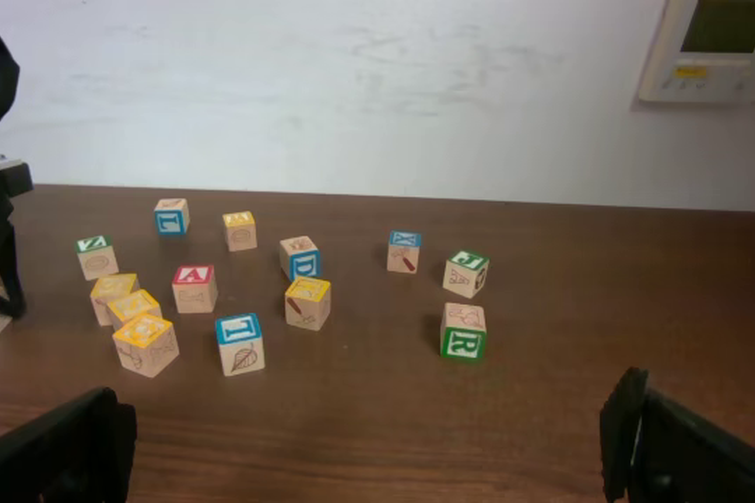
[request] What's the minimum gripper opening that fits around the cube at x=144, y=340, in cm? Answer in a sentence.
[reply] A grasp on the cube at x=144, y=340 requires a jaw opening of about 4.6 centimeters.
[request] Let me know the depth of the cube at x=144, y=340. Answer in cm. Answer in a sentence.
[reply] The cube at x=144, y=340 has a depth from the camera of 31.8 centimeters.
